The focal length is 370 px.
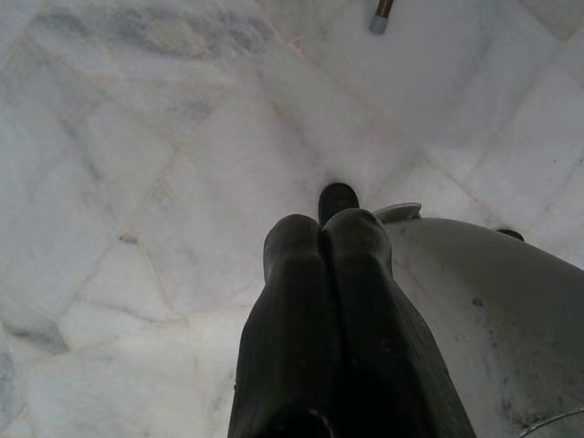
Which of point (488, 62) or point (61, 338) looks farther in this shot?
point (61, 338)

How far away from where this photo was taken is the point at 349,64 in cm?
59.8

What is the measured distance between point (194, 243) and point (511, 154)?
0.55 meters

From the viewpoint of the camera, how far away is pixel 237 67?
1.975 feet

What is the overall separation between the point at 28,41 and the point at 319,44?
0.48 metres

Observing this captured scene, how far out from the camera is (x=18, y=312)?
25.54 inches

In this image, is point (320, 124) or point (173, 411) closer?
point (320, 124)

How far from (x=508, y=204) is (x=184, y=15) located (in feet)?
2.04

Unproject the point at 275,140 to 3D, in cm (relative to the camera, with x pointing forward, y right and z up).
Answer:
(61.1, -3.2, 12.8)

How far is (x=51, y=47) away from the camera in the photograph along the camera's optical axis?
0.61 metres

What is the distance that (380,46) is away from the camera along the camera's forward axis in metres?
0.59

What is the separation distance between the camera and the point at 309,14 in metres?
0.59

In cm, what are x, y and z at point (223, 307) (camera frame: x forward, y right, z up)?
(64.2, -12.4, -15.6)

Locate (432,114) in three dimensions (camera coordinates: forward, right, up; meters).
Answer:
(0.605, 0.228, 0.171)

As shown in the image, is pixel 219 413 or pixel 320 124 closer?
pixel 320 124

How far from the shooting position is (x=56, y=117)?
2.024 ft

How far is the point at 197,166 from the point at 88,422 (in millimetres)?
511

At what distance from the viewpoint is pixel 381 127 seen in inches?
23.90

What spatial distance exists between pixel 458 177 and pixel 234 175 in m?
0.38

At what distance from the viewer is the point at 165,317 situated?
2.118ft

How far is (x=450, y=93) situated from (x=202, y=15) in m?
0.42
